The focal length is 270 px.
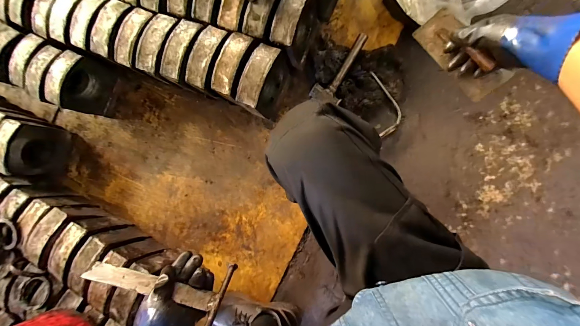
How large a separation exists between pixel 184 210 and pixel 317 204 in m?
0.663

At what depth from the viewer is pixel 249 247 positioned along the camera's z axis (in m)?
0.824

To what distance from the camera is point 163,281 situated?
1.474ft

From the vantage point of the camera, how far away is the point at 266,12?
2.139 feet

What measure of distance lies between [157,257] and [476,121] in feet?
3.231

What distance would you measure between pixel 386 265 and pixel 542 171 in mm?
684

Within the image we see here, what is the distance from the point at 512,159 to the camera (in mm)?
728

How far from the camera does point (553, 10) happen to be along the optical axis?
73.2cm

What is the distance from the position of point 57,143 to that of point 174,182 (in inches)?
16.96

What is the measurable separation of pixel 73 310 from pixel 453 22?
1.142m

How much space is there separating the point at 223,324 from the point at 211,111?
0.651 m

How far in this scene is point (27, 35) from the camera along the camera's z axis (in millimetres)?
794

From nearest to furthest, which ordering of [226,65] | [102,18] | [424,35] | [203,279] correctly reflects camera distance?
[203,279], [424,35], [226,65], [102,18]

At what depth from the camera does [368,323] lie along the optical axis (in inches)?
11.16

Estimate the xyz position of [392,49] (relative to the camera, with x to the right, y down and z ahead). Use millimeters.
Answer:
(299, -334, 777)

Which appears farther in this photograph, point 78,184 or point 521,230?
point 78,184

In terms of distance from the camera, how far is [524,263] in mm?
706

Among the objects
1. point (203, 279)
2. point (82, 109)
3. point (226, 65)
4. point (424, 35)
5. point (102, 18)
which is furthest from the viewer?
point (82, 109)

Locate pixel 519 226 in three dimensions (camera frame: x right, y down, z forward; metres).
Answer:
(0.617, 0.170, 0.713)

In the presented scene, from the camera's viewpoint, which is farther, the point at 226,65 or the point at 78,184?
the point at 78,184

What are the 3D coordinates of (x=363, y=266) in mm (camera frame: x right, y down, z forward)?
(97, 138, 352)

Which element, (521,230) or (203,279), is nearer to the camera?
(203,279)

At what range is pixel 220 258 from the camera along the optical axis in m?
0.833
